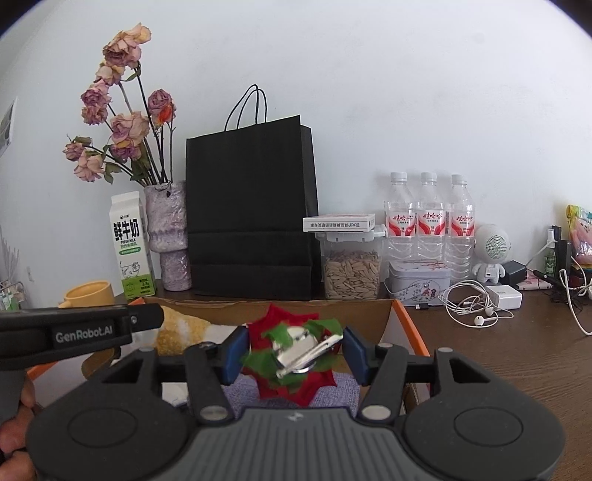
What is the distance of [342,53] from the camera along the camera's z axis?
1.485ft

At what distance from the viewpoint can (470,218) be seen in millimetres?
445

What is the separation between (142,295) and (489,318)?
0.665 metres

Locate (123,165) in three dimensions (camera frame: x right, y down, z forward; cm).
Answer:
(-40.4, -23.6, 51.4)

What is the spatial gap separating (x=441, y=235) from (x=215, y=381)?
506 millimetres

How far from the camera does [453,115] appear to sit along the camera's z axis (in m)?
0.437

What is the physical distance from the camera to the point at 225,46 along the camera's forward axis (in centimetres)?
49.5

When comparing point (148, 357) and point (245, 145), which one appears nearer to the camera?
point (148, 357)

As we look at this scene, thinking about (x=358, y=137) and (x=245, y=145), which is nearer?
(x=245, y=145)

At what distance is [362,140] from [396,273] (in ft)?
0.909

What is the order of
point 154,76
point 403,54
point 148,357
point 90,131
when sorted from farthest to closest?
1. point 90,131
2. point 154,76
3. point 403,54
4. point 148,357

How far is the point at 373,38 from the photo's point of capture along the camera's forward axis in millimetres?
424

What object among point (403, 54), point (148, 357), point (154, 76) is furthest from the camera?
point (154, 76)

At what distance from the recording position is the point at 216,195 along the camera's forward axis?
495 mm

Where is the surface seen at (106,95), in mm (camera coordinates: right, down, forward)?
(-373, -335, 360)

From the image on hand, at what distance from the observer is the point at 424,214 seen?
469 mm

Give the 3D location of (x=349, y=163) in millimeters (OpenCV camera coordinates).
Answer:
(105, -209, 521)

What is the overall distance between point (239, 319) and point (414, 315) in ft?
0.865

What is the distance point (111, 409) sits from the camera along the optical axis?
4.7 cm

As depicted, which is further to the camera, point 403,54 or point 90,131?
point 90,131

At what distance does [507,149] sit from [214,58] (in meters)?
0.709

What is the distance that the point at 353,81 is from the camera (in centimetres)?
46.8

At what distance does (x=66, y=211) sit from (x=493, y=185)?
53.05 inches
